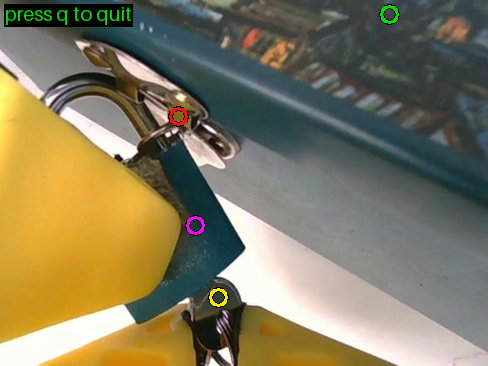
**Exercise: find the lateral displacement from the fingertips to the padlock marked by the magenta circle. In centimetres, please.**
left 0.5 cm

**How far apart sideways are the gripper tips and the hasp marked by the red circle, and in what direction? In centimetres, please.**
left 0.7 cm

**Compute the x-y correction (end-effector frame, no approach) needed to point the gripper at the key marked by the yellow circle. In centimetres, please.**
left 0.0 cm and up 1.2 cm

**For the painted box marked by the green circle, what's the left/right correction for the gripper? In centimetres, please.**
right 1.7 cm

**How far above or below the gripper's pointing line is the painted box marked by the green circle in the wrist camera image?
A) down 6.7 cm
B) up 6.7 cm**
B

